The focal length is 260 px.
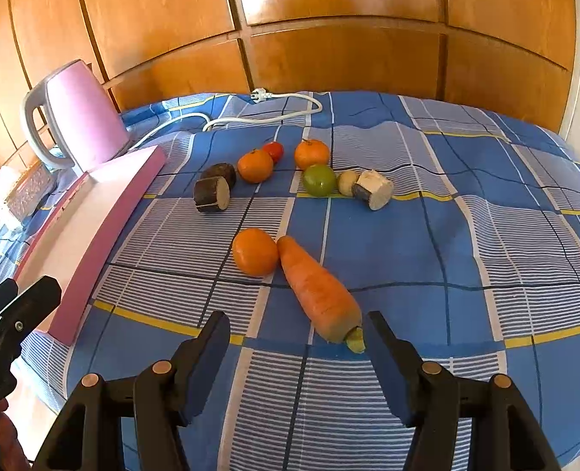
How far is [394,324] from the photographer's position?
153 mm

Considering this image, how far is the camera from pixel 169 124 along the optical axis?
18.53 inches

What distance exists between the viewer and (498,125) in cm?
33.0

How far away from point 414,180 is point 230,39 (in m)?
0.445

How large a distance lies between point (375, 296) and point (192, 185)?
9.65 inches

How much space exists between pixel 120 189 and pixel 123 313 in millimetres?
226

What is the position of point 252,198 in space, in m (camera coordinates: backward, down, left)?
(-0.270, -0.038, 0.039)

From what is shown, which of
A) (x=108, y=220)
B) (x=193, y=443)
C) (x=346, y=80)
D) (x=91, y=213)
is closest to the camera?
(x=193, y=443)

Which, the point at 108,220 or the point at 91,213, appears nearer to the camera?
the point at 108,220

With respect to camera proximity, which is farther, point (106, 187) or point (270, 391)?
point (106, 187)

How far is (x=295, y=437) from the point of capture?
0.378 ft

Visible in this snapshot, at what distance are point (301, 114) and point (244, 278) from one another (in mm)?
287

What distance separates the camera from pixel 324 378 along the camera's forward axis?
13.8cm

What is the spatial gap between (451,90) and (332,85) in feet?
0.822

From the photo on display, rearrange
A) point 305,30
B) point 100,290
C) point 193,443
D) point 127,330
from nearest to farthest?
1. point 193,443
2. point 127,330
3. point 100,290
4. point 305,30

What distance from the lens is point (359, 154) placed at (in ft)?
0.969

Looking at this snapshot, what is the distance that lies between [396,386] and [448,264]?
0.452ft

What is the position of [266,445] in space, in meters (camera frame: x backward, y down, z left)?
(-0.114, 0.119, 0.014)

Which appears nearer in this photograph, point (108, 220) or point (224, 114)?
point (108, 220)

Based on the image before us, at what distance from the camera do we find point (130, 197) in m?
0.275

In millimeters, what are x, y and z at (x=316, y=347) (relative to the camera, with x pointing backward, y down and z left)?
(-153, 70, -16)

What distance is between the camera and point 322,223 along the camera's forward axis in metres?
0.229

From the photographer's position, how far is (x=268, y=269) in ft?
0.619
